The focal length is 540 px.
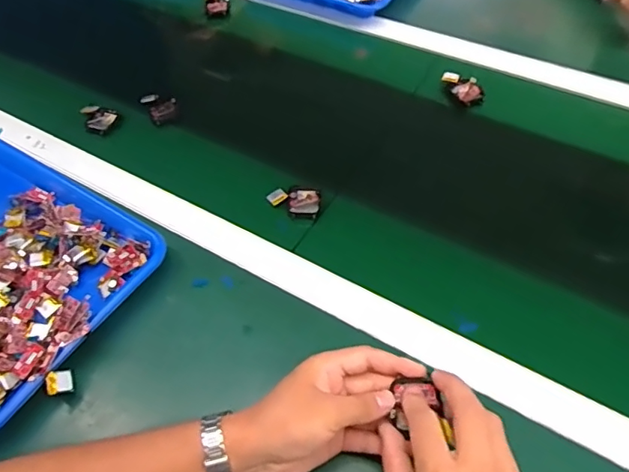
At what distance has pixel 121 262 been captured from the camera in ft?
1.694

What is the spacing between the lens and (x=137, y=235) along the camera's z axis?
1.820 ft

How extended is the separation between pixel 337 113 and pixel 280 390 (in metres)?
0.918

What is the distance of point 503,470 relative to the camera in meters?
0.341

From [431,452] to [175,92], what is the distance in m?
1.331

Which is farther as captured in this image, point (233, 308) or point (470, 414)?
point (233, 308)

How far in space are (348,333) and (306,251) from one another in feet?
0.361

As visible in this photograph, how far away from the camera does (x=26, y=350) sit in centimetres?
44.1

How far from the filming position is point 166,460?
0.368m

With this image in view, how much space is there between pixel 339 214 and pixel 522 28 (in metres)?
0.536

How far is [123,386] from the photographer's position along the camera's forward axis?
464 mm

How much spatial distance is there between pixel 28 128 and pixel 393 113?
751 mm

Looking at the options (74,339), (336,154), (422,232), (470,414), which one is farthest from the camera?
(336,154)

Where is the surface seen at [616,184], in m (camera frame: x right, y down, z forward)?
(0.566, -0.097, 1.092)

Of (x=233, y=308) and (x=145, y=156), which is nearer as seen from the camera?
(x=233, y=308)

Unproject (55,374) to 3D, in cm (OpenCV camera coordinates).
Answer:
(-22.0, 11.7, 43.6)

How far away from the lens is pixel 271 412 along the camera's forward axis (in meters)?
0.381

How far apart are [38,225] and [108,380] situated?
0.192 metres

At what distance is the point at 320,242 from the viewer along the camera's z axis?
57.7cm

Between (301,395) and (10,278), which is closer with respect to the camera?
(301,395)

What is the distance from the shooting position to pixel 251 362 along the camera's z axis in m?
0.486

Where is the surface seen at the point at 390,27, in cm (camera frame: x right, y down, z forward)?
(10.3, -29.2, 77.9)

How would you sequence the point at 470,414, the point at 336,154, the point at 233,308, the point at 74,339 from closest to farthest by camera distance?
the point at 470,414 < the point at 74,339 < the point at 233,308 < the point at 336,154
